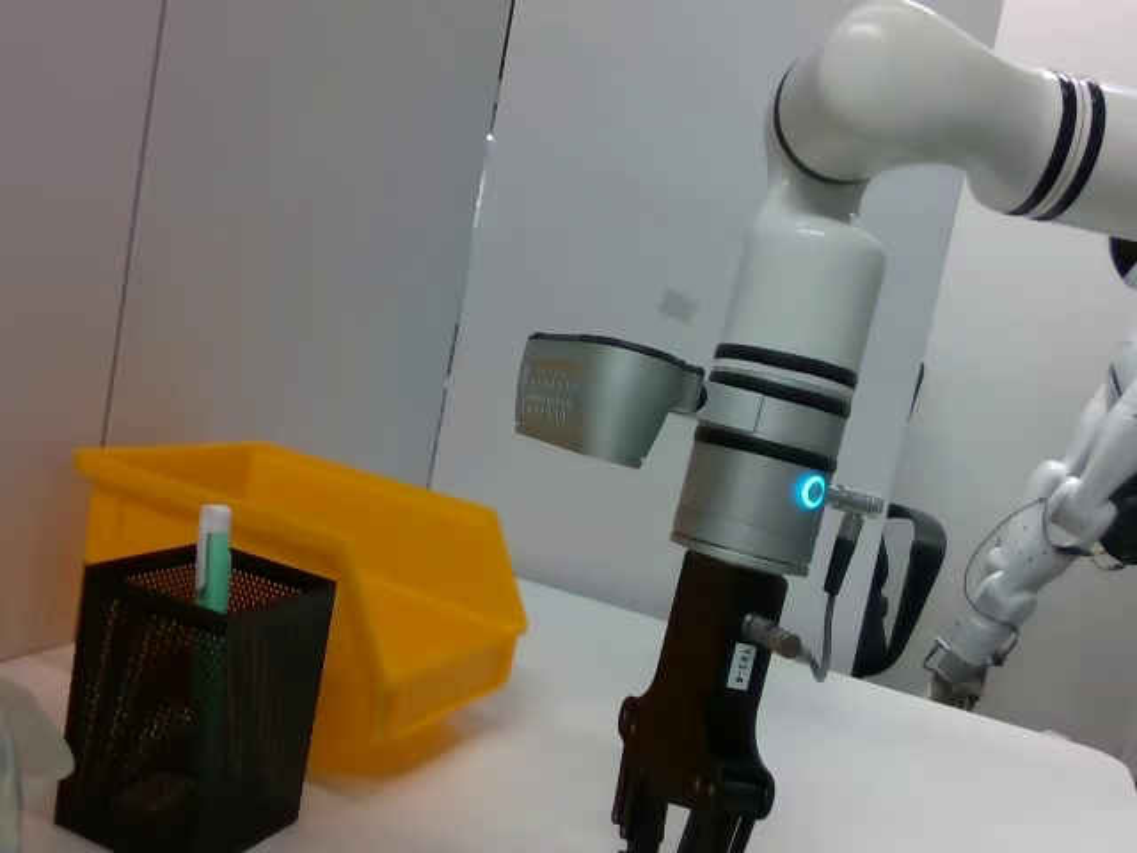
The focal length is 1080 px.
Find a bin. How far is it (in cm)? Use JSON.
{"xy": [429, 622], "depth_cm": 63.0}
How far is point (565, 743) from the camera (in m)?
0.62
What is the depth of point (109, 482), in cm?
57.2
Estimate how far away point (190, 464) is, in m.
0.64
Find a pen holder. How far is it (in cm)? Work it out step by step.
Location: (190, 709)
Edges: (72, 688), (313, 719)
Size in the image = sqrt((313 - 72)**2 + (719 - 688)**2) = 243 px
Physical size ~ 9.7 cm
Distance = focal length * physical size / size in the image = 1080 * 9.7 / 243 = 43.1 cm
